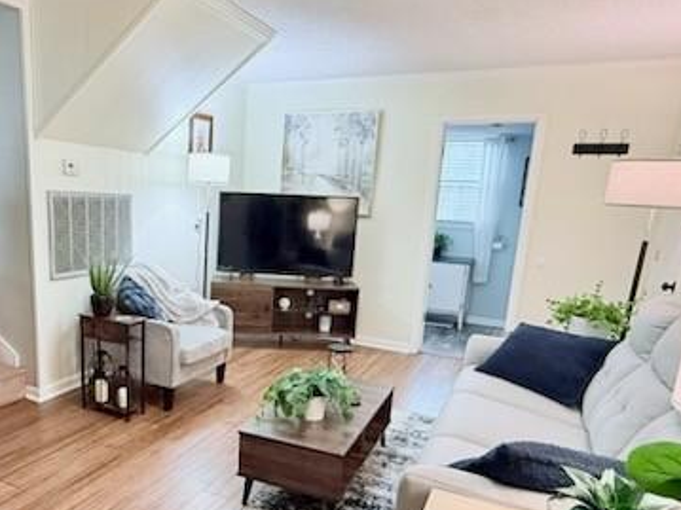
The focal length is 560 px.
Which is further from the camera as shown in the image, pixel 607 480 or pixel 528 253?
pixel 528 253

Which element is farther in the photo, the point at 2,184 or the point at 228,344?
the point at 228,344

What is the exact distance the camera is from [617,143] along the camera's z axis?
4.83 meters

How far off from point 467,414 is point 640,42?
295 centimetres

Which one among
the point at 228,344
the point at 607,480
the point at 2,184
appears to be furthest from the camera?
the point at 228,344

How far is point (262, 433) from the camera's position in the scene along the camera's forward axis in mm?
2347

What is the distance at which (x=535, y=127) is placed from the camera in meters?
5.02

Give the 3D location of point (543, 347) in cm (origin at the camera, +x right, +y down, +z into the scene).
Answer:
(107, 52, 324)

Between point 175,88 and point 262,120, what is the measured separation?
81.0 inches

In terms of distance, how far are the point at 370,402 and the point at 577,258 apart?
2844 mm

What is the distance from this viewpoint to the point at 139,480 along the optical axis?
2543 millimetres

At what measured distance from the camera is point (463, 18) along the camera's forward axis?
3670 mm

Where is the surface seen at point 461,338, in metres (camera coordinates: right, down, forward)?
(1.24, 0.91, 6.18)

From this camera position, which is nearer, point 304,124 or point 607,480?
point 607,480

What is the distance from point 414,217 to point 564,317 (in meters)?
1.81

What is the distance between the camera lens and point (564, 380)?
3.07 metres

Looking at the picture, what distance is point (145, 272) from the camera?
3778 millimetres

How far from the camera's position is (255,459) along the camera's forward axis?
92.0 inches

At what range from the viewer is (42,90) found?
127 inches

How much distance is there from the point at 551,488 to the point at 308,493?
1026 mm

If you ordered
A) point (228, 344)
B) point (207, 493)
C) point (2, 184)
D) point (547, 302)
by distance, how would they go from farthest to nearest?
point (547, 302)
point (228, 344)
point (2, 184)
point (207, 493)

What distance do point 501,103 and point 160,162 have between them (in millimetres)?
2814

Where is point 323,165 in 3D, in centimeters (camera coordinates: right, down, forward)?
(-20, -83, 559)
